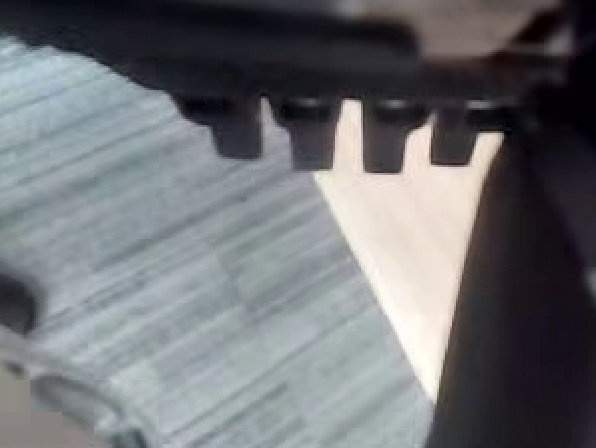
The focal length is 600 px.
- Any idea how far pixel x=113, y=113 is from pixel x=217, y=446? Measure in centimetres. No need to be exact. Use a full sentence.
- Between pixel x=113, y=113 and pixel x=217, y=446, the distance is 32 centimeters.
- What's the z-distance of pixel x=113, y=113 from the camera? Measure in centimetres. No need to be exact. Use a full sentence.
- From the viewpoint of this photo, pixel x=113, y=113 is 58 centimeters away.
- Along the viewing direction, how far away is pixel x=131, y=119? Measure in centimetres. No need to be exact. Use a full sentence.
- From the viewpoint of this photo, pixel x=131, y=119 is 58 centimeters away.
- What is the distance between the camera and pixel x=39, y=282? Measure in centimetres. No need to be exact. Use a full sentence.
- The distance between the lens and pixel x=39, y=282 is 55 centimeters.
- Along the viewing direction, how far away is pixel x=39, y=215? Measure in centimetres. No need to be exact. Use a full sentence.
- From the viewpoint of this photo, pixel x=39, y=215 is 56 centimeters away.
